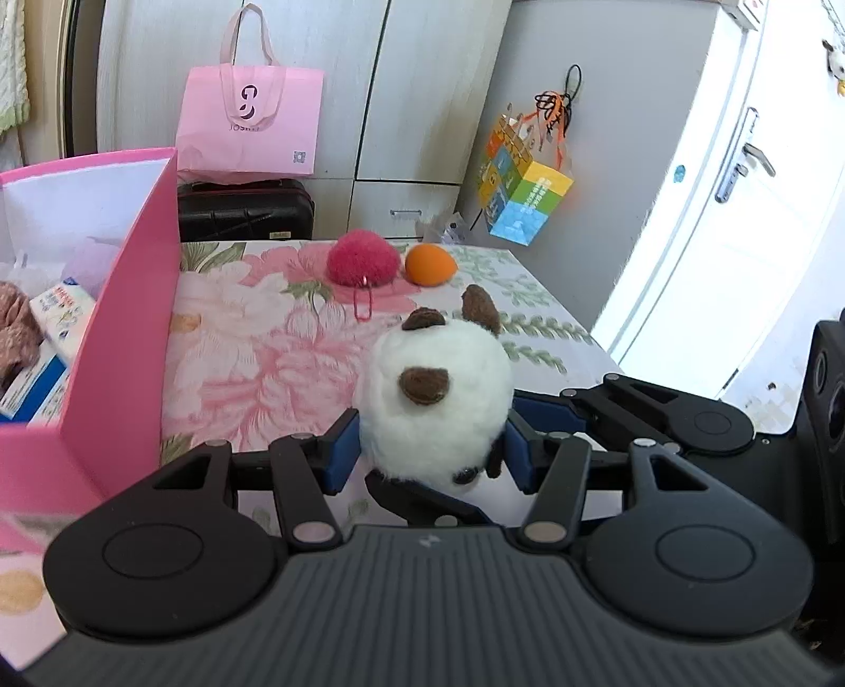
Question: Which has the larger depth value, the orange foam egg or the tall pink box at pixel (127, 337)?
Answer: the orange foam egg

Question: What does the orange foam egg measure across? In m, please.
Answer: 0.050 m

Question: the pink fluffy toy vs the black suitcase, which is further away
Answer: the black suitcase

